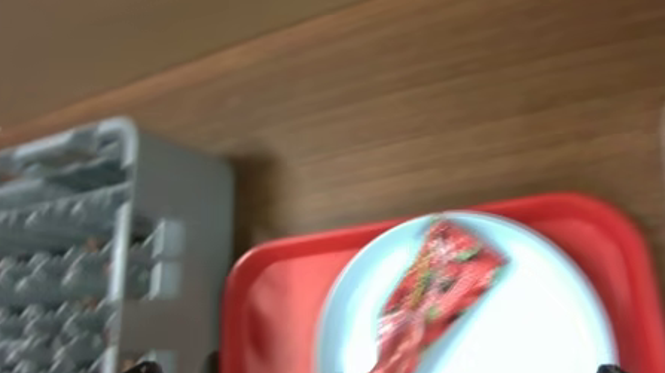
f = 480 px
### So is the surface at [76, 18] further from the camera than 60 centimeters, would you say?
No

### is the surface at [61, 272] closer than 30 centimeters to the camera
No

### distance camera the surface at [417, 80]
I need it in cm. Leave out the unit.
37.9

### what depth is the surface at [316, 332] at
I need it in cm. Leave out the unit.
35.6

